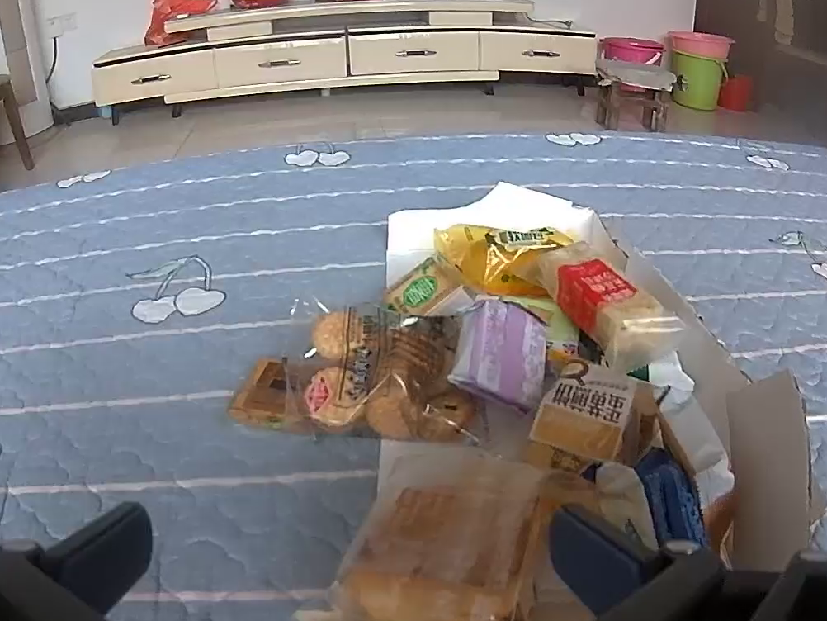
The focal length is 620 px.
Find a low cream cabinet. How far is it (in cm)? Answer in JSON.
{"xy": [341, 54], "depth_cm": 218.8}
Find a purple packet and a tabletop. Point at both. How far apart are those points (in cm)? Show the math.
Purple packet: at (502, 351), depth ≈ 25.9 cm
Tabletop: at (25, 364), depth ≈ 34.7 cm
Difference across the image ≈ 26.6 cm
Depth difference = 34.7 − 25.9 = 8.8 cm
Total distance = √(difference across the image² + depth difference²) = √(26.6² + 8.8²) = 28.0 cm
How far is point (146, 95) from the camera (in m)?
2.24
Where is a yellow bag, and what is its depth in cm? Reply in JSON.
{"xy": [493, 256], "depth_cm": 33.9}
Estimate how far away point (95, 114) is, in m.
2.42
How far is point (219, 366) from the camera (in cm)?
33.4
